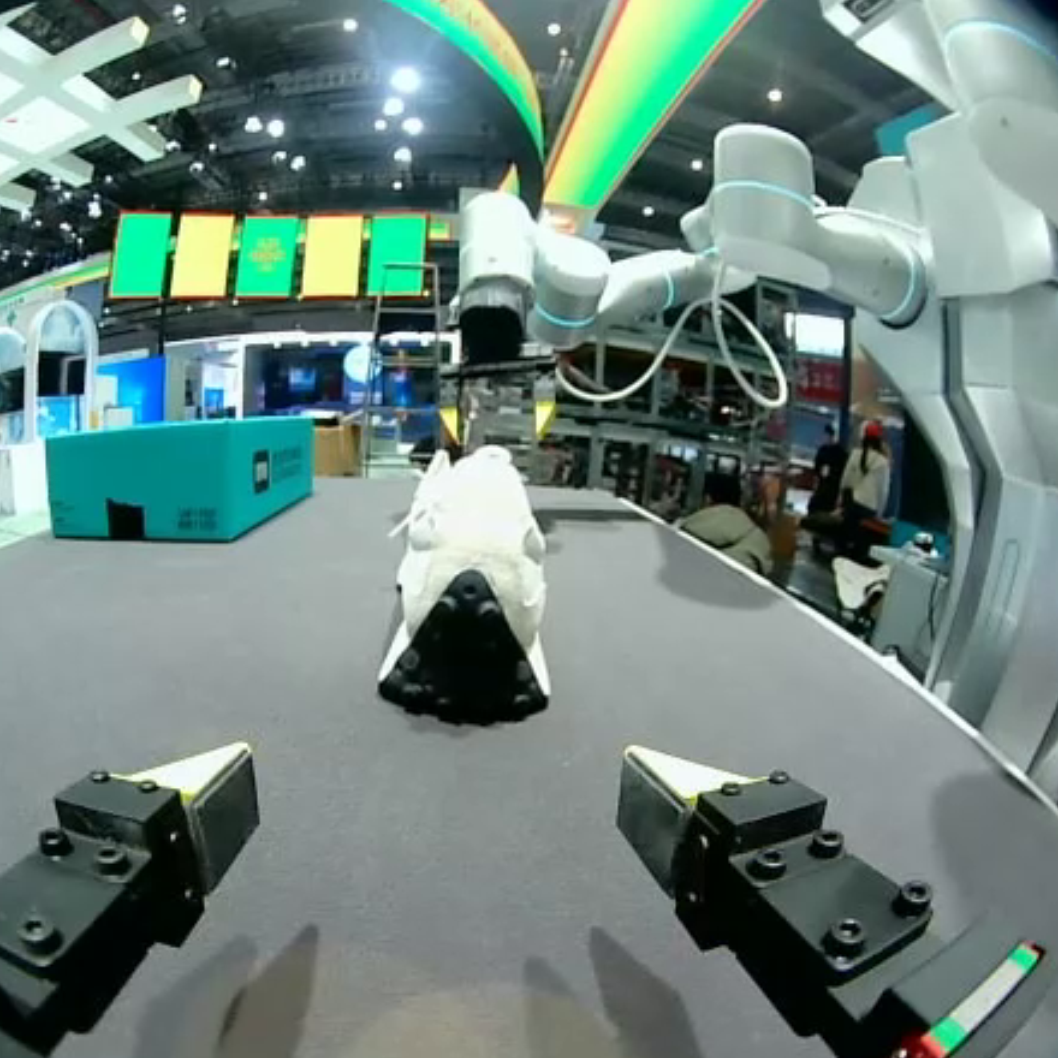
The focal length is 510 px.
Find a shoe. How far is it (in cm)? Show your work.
Position in the image: (465, 660)
Endpoints: (456, 466), (465, 720)
Size in the image = √((465 - 456)² + (720 - 466)²) = 254 px
Physical size ≈ 12.8 cm
Depth = focal length × physical size / size in the image = 510 × 12.8 / 254 = 25.7 cm
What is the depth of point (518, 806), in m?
0.192
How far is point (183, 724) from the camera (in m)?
0.224
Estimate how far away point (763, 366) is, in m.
2.444
